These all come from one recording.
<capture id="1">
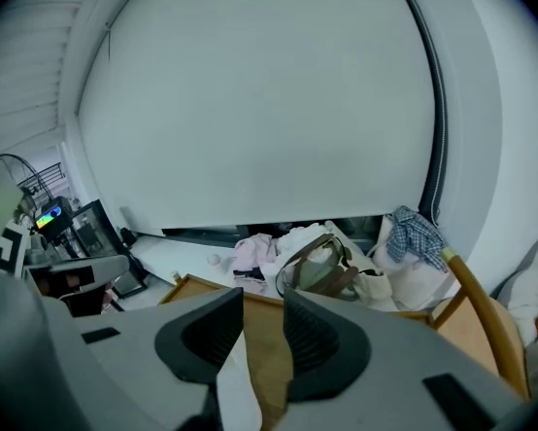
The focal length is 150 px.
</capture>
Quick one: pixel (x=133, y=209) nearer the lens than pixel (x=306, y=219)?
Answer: No.
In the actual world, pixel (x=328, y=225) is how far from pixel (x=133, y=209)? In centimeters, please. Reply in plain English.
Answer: approx 147.5cm
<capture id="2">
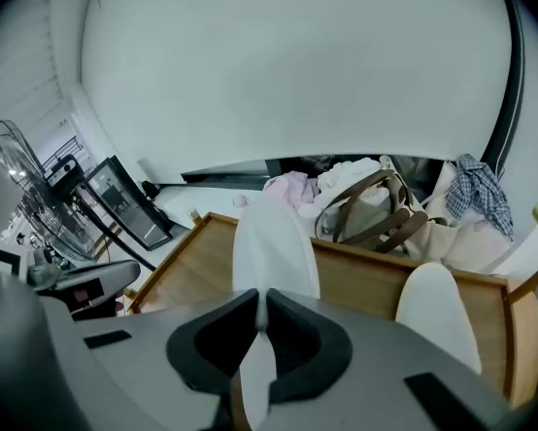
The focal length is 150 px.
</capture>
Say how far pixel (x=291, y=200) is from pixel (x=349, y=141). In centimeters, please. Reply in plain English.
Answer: approx 31.1cm
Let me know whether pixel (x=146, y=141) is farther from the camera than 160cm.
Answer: No.
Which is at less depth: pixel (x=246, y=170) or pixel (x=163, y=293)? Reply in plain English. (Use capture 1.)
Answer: Pixel (x=246, y=170), I think.
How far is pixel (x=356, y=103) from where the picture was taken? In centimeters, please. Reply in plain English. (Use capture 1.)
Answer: The camera is 37.0cm from pixel (x=356, y=103).
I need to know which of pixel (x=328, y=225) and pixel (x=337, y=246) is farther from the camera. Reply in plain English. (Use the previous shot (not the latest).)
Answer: The farther one is pixel (x=328, y=225).
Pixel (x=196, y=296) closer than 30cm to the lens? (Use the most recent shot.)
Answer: Yes.
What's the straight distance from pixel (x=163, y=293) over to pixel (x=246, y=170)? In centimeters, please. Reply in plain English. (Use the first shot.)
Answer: I get 156.0cm.
